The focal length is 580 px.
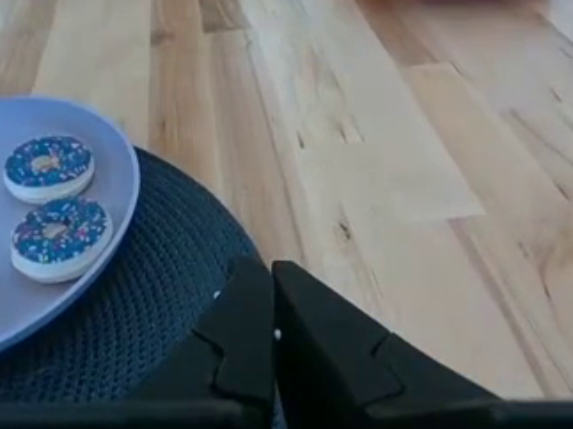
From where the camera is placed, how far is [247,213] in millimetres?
308

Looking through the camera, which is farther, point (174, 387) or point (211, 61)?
point (211, 61)

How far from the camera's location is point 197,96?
38.9 cm

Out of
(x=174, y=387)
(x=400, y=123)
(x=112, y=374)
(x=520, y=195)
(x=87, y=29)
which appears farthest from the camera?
(x=87, y=29)

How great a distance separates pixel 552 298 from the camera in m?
0.27

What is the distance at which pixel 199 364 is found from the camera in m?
0.07

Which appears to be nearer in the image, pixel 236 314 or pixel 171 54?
pixel 236 314

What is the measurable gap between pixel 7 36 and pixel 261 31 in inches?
8.63

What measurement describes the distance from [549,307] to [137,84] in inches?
11.42

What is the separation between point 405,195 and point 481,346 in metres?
0.09

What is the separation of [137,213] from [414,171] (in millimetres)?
155

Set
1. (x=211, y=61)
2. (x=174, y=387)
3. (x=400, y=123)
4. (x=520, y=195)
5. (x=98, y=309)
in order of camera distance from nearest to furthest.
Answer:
(x=174, y=387), (x=98, y=309), (x=520, y=195), (x=400, y=123), (x=211, y=61)

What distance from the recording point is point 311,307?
3.34 inches

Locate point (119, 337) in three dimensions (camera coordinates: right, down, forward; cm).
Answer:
(-7.3, 5.4, 24.6)

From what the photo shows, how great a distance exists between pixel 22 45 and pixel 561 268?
0.41m

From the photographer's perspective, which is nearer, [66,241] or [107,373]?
[107,373]

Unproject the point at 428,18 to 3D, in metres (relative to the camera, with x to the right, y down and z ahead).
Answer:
(0.110, -0.155, 0.463)

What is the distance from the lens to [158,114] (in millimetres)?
374

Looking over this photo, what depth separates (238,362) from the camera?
67 millimetres

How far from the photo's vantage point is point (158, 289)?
0.27 metres

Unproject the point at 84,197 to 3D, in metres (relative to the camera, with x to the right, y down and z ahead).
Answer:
(-0.109, -0.009, 0.300)

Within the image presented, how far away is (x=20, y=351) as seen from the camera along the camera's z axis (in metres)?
0.24

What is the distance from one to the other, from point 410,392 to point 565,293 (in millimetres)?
239
